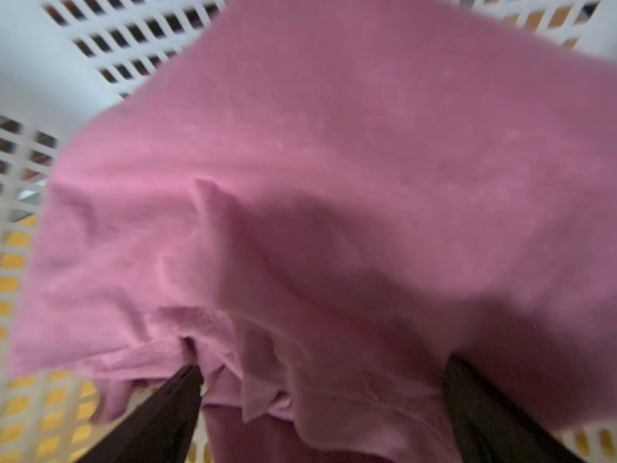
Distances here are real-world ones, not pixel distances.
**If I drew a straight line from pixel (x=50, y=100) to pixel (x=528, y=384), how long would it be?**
9.6 inches.

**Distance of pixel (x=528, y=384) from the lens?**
3.3 inches.

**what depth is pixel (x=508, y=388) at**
3.4 inches.

